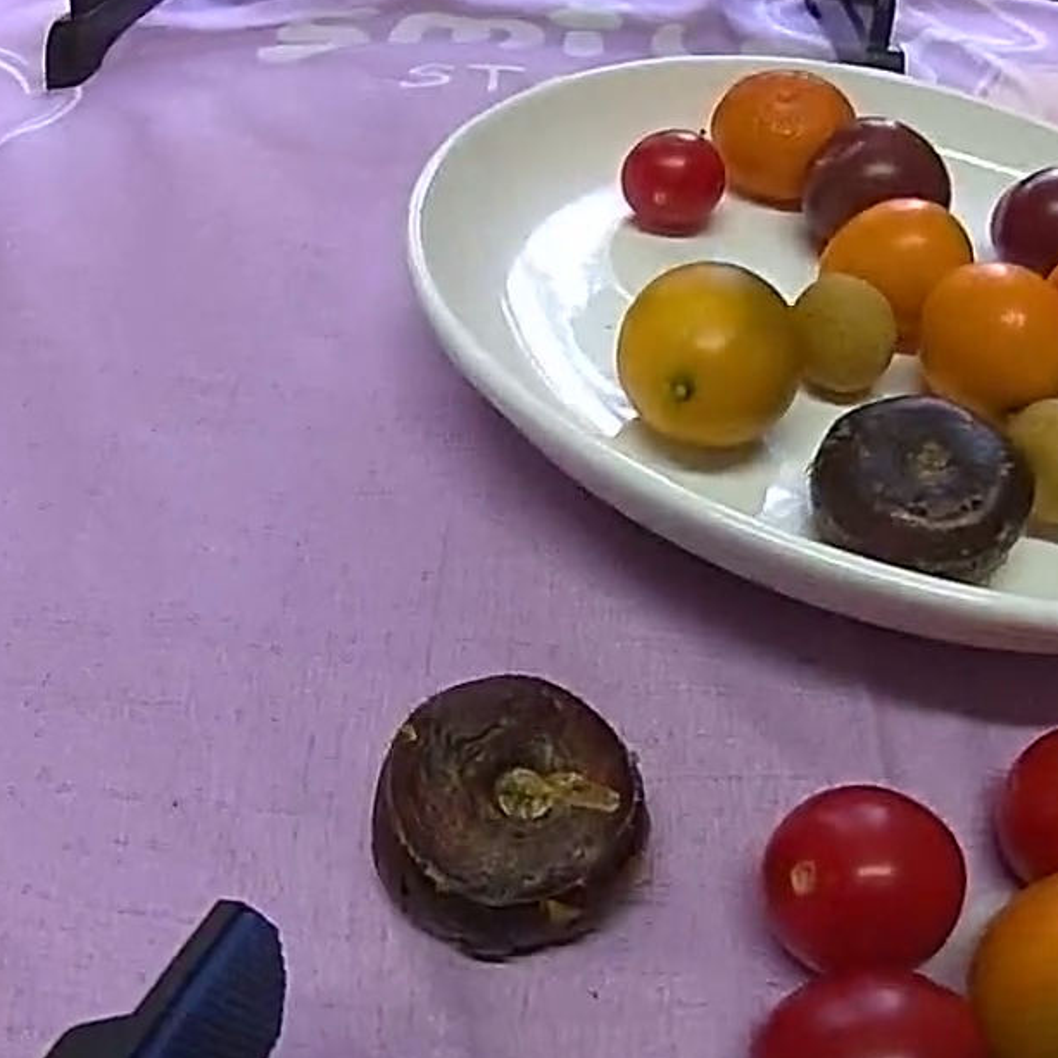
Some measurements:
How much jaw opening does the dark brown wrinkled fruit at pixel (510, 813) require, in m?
Approx. 0.039 m.
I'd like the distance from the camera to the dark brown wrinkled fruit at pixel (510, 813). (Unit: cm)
Approx. 14.9 cm.
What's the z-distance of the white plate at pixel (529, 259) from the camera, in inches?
Approx. 10.2 in.
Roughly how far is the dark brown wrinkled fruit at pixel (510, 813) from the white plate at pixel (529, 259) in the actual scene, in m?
Approx. 0.164 m.
